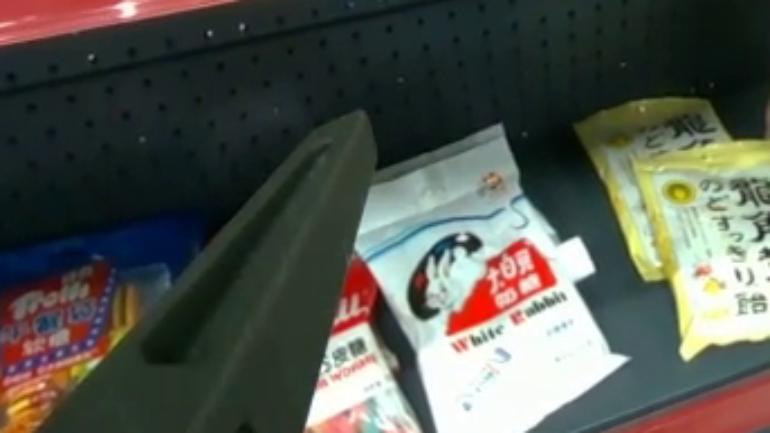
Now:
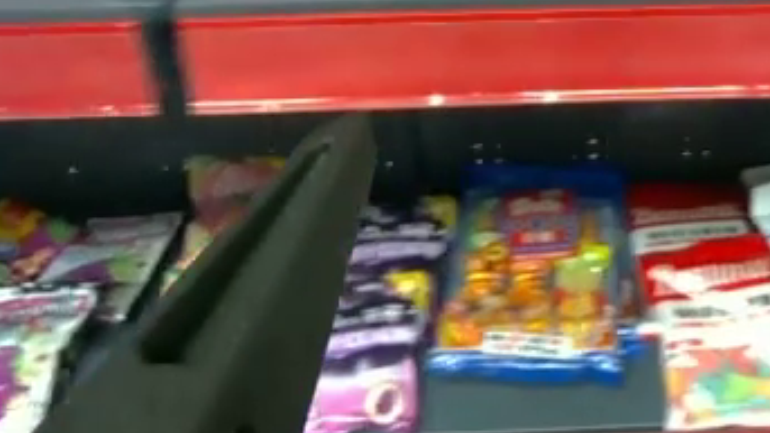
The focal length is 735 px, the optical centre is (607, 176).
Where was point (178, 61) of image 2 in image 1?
out of view
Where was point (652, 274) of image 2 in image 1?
hidden
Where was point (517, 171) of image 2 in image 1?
[27, 255]
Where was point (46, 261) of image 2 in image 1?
out of view
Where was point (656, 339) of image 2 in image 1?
out of view
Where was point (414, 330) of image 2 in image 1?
out of view
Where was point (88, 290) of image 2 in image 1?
out of view
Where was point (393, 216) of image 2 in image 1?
out of view
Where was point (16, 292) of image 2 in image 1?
out of view
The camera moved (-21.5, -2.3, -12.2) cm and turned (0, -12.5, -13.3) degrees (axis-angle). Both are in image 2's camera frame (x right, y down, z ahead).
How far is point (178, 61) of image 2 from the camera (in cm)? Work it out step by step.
Match in image 1: out of view, so can't triangulate
Depth by eye ≈ 31.1 cm
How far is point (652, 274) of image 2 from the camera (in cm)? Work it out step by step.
Match in image 1: hidden, so can't triangulate
Depth by eye ≈ 66.0 cm
